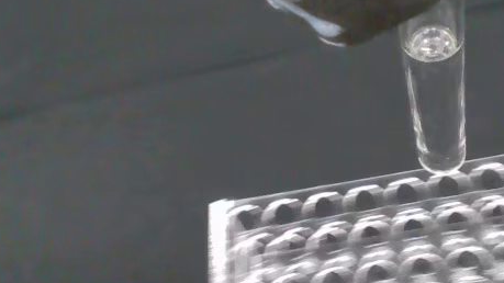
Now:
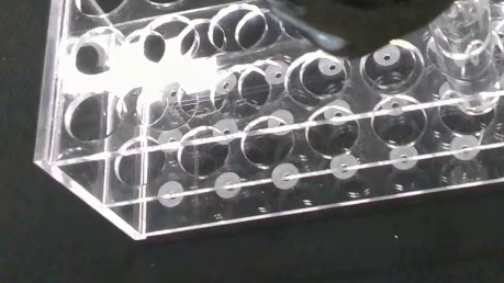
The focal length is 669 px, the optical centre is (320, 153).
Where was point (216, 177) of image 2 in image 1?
out of view
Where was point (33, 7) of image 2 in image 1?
[177, 208]
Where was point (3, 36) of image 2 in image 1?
[157, 229]
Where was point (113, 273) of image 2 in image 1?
out of view
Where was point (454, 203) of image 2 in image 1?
out of view
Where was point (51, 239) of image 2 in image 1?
out of view
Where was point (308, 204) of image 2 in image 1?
out of view
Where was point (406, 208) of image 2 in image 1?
out of view
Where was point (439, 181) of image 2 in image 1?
out of view
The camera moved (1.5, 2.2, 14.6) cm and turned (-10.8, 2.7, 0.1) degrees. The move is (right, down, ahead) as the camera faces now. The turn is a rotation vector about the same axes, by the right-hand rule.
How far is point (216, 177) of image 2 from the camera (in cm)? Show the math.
Match in image 1: out of view, so can't triangulate
Depth ≈ 26.7 cm
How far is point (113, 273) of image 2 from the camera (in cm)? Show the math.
Match in image 1: out of view, so can't triangulate
Depth ≈ 26.7 cm
